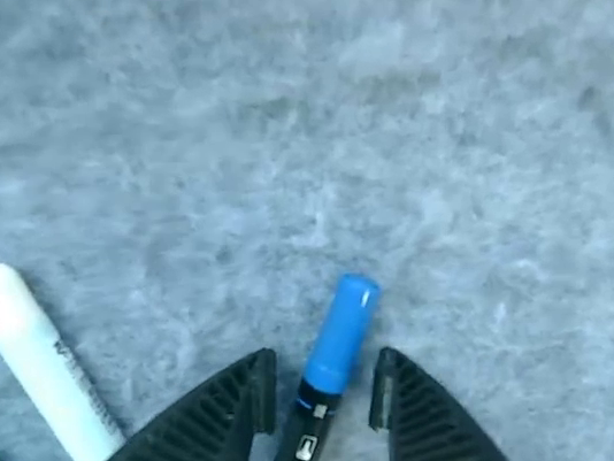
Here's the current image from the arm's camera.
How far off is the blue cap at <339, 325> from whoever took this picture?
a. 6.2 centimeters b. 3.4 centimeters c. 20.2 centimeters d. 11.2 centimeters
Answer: d. 11.2 centimeters
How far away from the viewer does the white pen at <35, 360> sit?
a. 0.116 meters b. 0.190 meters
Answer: a. 0.116 meters
